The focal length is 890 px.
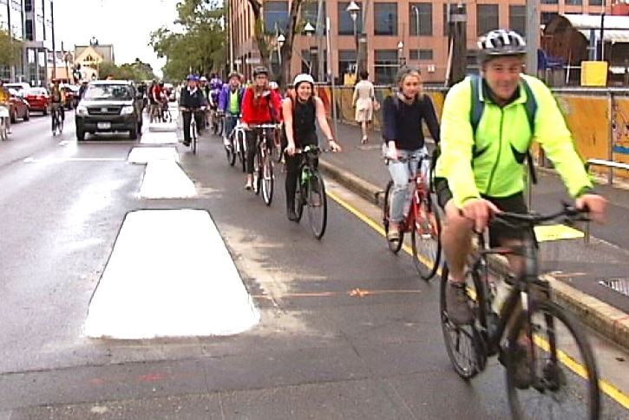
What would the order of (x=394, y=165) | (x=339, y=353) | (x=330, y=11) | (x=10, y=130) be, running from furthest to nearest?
(x=330, y=11) → (x=10, y=130) → (x=394, y=165) → (x=339, y=353)

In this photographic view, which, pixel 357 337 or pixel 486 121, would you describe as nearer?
pixel 486 121

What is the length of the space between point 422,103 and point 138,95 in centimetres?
2306

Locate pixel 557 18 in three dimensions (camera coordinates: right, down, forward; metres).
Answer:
(11.05, -8.70, 40.38)

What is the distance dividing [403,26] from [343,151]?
1957 inches

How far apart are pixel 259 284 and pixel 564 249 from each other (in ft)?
9.74

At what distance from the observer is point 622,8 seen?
49625 millimetres

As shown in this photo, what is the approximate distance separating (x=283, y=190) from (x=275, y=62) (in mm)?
42453

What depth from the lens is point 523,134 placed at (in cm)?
454

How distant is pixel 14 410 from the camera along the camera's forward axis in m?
4.85

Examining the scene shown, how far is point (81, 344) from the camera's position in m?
6.07

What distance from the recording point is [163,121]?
3903 cm

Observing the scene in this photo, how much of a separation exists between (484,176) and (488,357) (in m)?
0.97

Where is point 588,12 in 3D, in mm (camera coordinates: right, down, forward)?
(21042, -15149, 68125)

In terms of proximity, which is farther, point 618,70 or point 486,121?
point 618,70

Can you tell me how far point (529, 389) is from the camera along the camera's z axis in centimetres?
425

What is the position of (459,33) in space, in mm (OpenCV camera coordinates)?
(3303, -4025, 20234)

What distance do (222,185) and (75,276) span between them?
23.2ft

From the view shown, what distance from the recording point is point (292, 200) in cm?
1090

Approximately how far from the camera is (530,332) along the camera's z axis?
4141 millimetres

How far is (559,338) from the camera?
4.03 meters

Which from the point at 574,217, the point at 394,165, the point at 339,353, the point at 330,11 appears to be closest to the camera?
the point at 574,217

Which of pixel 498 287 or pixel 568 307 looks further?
pixel 568 307
